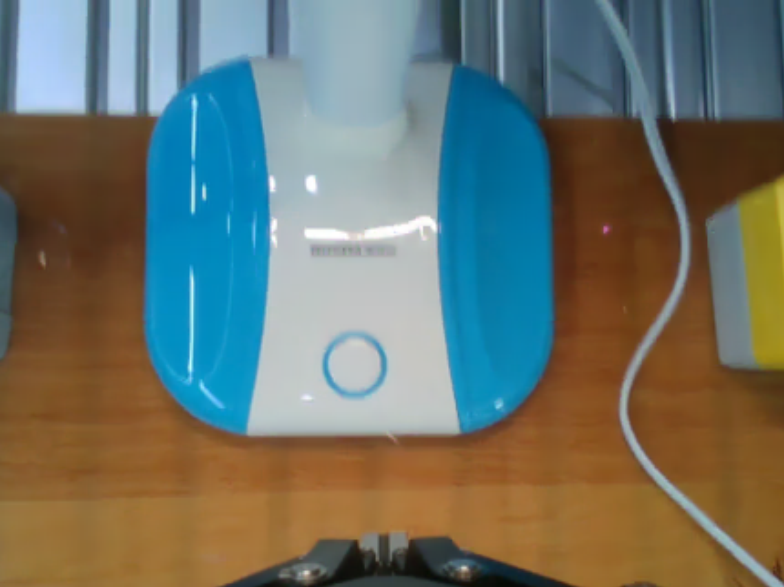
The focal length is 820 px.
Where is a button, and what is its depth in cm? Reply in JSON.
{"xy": [354, 356], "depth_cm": 33.1}
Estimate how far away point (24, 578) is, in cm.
34.1
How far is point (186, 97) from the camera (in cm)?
34.0
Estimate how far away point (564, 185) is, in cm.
37.5
